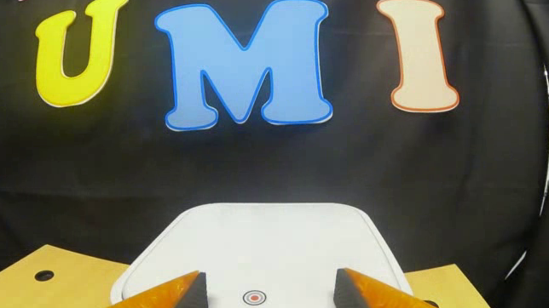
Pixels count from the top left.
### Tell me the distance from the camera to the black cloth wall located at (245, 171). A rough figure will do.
around 547 mm

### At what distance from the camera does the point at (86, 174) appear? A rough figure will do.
around 531 mm

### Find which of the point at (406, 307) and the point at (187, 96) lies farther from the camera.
the point at (187, 96)

